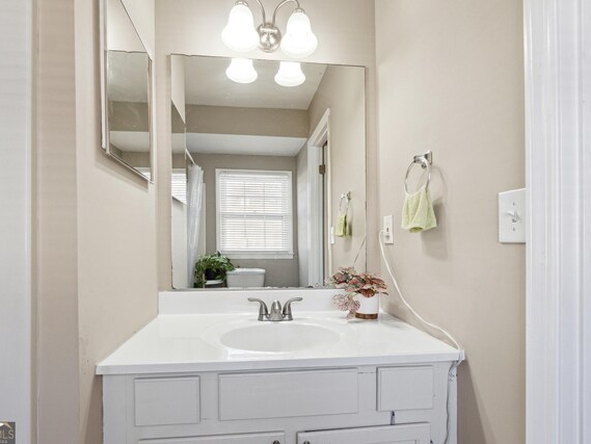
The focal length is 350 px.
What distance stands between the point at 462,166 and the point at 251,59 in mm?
1020

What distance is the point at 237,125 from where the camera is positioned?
5.03 feet

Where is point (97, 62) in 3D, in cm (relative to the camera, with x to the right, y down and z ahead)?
(-52, -42, 89)

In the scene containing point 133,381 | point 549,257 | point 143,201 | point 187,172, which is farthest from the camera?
point 187,172

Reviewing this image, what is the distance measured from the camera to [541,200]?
2.45 feet

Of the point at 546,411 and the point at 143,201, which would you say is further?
the point at 143,201

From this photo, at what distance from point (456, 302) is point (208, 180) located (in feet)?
3.48

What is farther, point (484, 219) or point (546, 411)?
point (484, 219)

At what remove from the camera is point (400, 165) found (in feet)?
4.56

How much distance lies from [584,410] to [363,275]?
0.76 metres

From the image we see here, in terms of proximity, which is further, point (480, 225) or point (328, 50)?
point (328, 50)

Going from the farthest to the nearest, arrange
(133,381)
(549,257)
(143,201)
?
(143,201), (133,381), (549,257)

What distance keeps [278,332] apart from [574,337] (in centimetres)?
90

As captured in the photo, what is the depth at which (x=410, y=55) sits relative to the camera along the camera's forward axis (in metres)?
1.30

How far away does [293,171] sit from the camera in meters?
1.58

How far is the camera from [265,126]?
156 cm

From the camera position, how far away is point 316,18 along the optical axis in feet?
5.18

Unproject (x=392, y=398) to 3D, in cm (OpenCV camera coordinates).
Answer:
(27, 49, 99)

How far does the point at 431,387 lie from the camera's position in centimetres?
101

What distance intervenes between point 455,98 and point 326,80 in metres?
0.70

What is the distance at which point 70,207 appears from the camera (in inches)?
30.3

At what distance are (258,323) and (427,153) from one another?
0.87m

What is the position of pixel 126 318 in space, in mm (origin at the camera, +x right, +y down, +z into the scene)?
(-535, 305, 1077)
